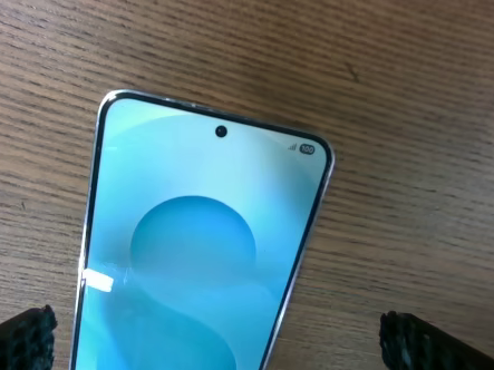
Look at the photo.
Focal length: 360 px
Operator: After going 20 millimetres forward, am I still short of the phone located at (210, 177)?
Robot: Yep.
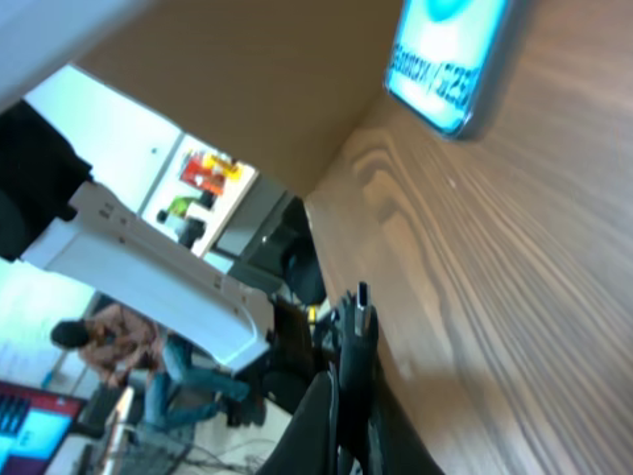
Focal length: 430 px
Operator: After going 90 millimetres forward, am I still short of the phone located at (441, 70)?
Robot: Nope.
